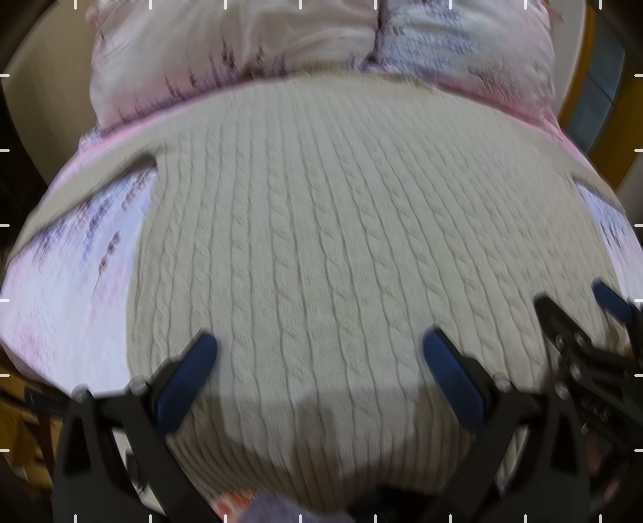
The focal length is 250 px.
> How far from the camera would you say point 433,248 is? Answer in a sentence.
The depth is 13.7 cm.
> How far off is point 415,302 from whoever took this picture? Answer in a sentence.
The depth is 12.0 cm.
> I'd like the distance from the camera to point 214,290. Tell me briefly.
12.4 cm from the camera.
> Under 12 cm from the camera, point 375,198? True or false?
False.
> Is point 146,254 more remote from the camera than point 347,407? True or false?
True.
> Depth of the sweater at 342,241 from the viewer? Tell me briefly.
Close to 14.0 cm.
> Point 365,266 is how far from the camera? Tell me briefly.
Roughly 13.1 cm.
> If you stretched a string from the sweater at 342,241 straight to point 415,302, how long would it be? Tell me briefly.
Around 5.3 cm.
